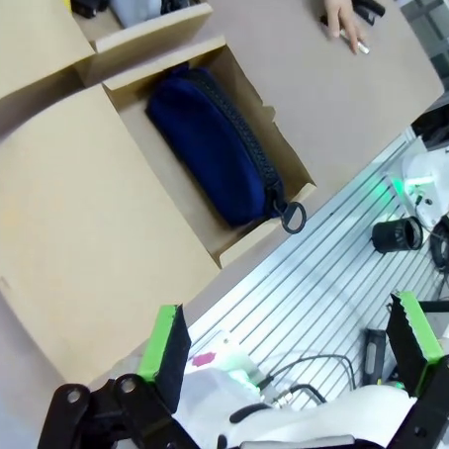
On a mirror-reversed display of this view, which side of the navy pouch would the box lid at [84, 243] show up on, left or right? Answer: right
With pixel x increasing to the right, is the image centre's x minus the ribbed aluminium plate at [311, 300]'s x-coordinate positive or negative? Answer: negative
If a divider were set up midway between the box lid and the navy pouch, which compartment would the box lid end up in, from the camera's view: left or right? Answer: left
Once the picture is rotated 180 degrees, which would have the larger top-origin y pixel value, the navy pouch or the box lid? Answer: the navy pouch
